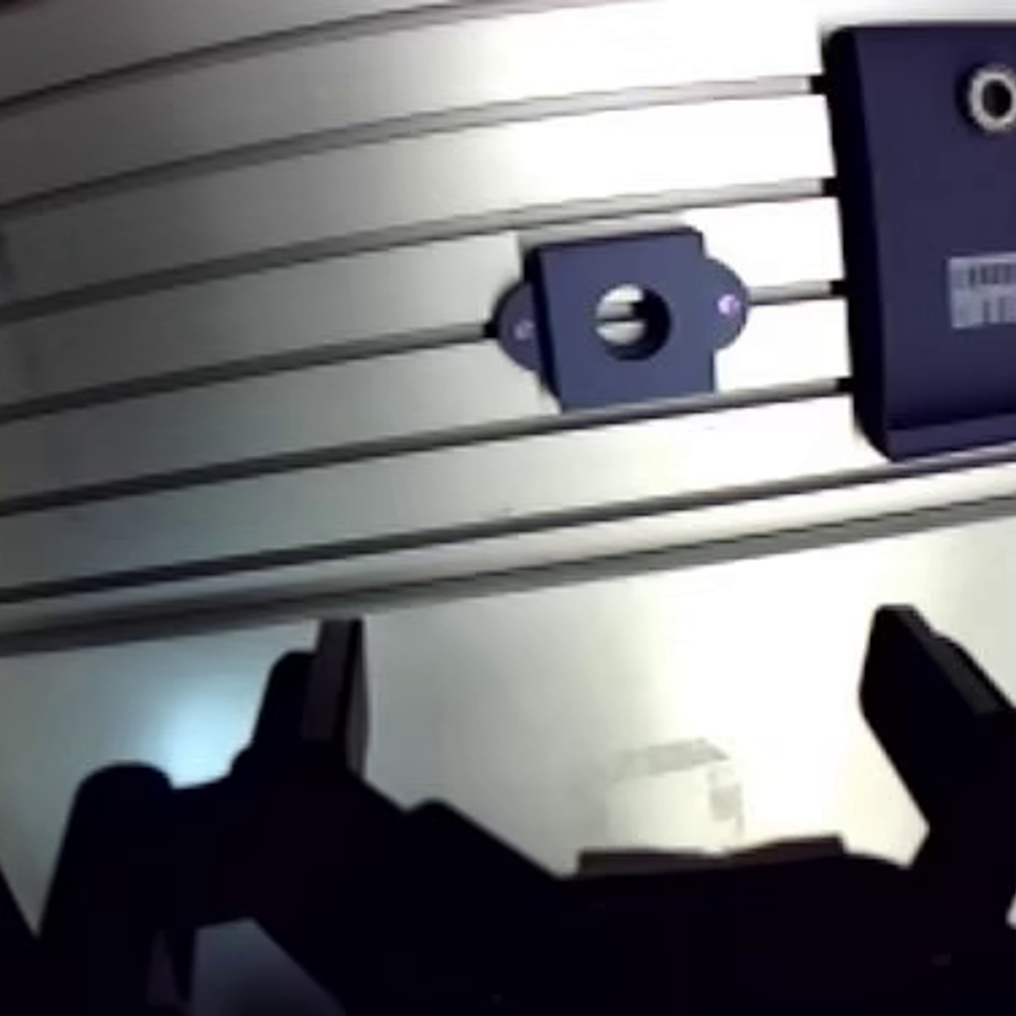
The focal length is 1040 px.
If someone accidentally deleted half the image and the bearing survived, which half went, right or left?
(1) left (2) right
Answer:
1
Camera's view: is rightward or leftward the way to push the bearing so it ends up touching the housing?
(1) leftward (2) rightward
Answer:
1
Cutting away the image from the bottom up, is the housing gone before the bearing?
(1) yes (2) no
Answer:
1
